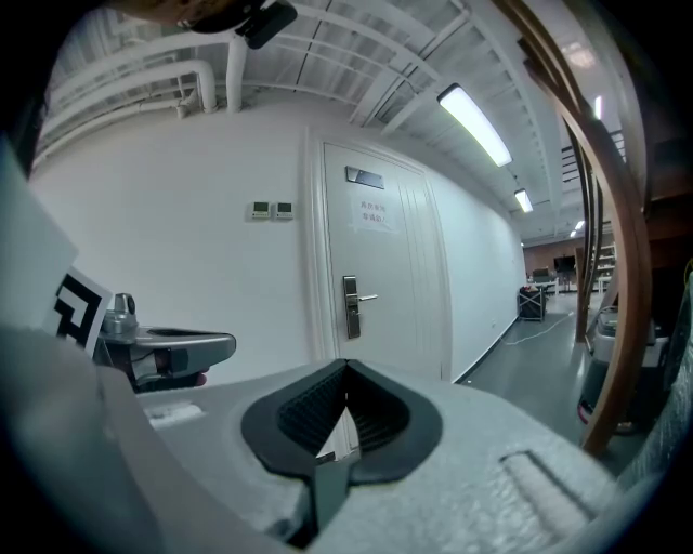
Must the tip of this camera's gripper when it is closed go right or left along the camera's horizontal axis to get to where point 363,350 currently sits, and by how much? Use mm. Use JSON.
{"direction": "right", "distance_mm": 90}

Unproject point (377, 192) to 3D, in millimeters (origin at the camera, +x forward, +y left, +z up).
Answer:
(971, -187, 535)

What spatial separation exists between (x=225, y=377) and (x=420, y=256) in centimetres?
129.7

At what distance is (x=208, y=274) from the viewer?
55.4cm

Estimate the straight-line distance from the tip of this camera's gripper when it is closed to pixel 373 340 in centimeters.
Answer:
83.9

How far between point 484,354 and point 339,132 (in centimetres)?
261.9

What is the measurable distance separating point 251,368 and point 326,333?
1.230 ft

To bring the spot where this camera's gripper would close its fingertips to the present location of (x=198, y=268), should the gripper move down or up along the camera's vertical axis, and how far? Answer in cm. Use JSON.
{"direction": "up", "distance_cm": 8.1}

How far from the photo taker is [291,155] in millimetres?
740

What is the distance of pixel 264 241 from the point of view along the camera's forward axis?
2.195 feet

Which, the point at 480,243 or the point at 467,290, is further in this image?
the point at 480,243

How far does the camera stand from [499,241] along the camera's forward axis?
6.446ft

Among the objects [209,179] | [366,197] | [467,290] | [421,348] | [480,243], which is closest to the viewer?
[209,179]

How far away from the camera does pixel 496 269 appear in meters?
1.786

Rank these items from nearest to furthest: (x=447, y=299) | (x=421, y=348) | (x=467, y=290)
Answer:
(x=421, y=348) → (x=447, y=299) → (x=467, y=290)

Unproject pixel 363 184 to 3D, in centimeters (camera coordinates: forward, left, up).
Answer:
(92.7, -9.3, 56.1)

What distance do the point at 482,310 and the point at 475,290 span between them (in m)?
0.290

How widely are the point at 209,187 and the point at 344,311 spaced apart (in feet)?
2.918

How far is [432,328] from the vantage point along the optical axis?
3.576 feet

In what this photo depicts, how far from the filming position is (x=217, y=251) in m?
0.576

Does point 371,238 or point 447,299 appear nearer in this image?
point 371,238

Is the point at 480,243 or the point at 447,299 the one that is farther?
the point at 480,243

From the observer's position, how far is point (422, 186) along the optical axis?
3.882ft

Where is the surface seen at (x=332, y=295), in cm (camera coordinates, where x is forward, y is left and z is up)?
(79.9, 7.4, -10.0)

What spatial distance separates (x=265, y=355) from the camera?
0.631m

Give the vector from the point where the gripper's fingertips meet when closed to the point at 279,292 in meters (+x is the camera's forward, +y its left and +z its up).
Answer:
(0.577, 0.291, -0.021)

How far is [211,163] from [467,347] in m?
2.338
